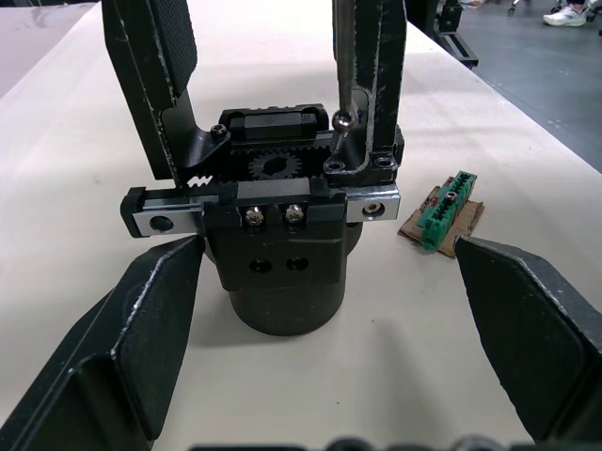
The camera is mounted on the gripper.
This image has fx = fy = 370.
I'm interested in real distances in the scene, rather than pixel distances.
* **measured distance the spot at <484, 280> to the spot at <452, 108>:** 20.9 cm
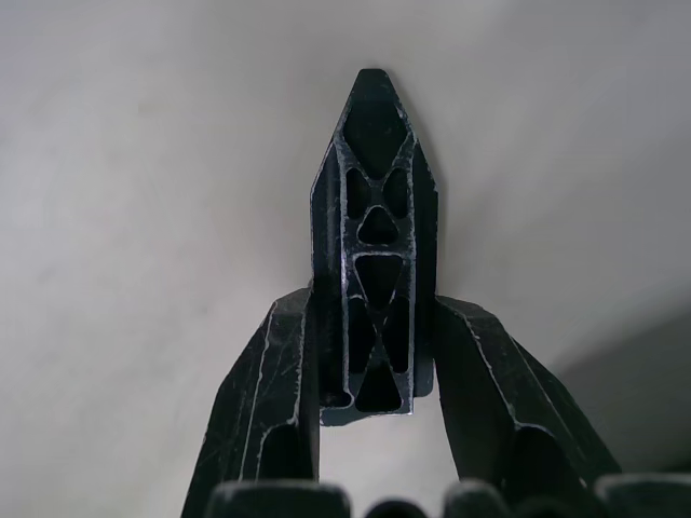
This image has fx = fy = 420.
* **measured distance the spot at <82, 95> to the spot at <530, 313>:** 11.1 cm
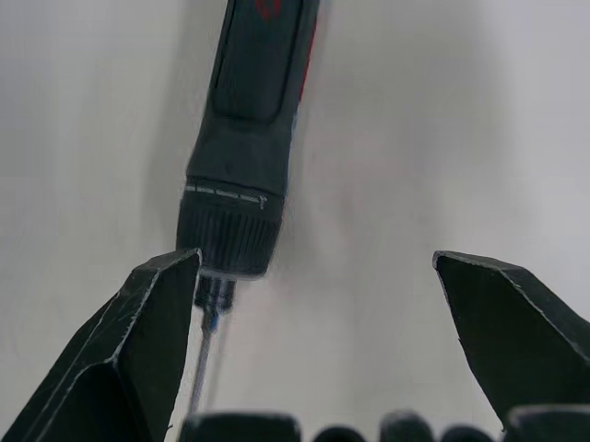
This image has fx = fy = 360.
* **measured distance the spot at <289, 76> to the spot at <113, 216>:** 9.2 cm
